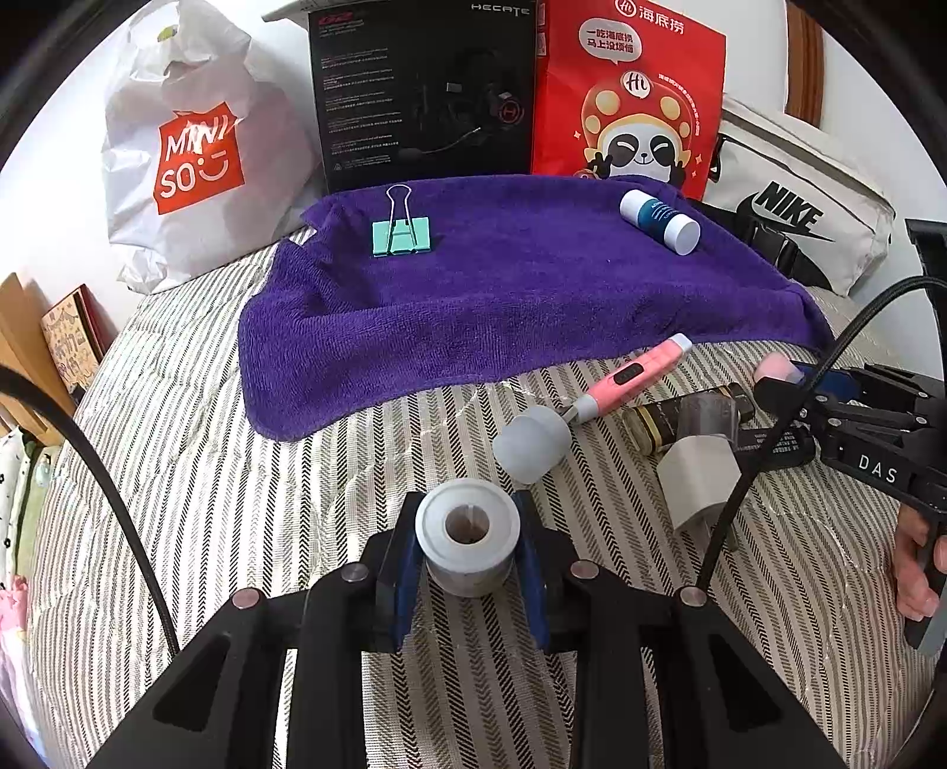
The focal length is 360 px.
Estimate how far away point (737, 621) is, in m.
0.09
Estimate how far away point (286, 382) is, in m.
0.14
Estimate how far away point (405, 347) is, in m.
0.15
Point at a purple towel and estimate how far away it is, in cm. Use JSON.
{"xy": [534, 273], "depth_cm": 22.0}
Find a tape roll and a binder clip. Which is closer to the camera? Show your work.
Tape roll: at (468, 522), depth ≈ 10.2 cm
Binder clip: at (396, 236), depth ≈ 23.4 cm
Comparison: 10.2 < 23.4
Closer to the camera: tape roll
